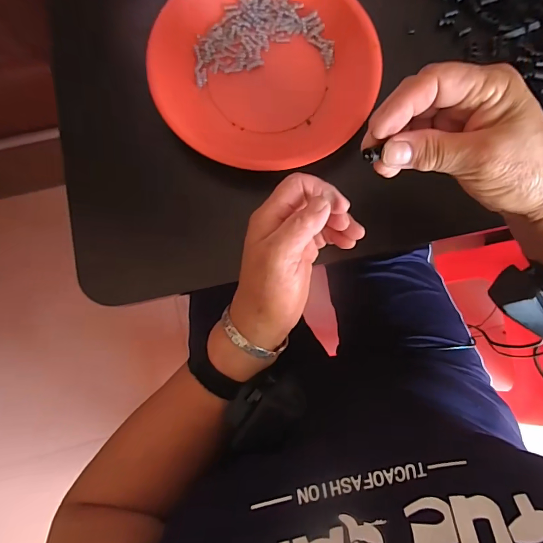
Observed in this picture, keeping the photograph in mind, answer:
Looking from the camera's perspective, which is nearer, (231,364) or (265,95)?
(231,364)

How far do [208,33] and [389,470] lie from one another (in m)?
0.384

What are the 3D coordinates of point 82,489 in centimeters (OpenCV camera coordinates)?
(-14.5, 17.1, 31.9)

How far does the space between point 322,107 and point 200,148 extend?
11.9cm

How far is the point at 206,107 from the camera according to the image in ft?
1.137

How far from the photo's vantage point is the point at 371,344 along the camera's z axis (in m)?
0.491

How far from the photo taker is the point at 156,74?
1.109 ft

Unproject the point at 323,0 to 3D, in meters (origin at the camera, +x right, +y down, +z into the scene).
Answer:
(0.050, -0.247, 0.344)

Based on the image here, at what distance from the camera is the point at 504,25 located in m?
0.343

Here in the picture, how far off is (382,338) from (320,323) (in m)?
0.114

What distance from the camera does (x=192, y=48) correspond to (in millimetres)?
355

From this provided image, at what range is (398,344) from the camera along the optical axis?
18.59 inches

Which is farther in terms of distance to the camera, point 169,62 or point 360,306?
point 360,306

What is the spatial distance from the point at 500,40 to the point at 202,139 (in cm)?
29.6

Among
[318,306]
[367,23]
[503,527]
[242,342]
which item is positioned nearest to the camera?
[503,527]

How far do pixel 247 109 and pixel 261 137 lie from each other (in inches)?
1.30

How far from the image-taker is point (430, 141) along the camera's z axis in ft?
0.701

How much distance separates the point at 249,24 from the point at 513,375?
677 mm

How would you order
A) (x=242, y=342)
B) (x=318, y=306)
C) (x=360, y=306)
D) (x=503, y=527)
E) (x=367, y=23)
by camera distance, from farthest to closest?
(x=318, y=306)
(x=360, y=306)
(x=367, y=23)
(x=242, y=342)
(x=503, y=527)

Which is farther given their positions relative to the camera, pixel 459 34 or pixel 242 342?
pixel 459 34

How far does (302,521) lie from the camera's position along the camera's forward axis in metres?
0.213

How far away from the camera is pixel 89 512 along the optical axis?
0.315 m

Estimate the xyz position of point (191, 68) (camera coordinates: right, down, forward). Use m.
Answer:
(-0.069, -0.184, 0.354)
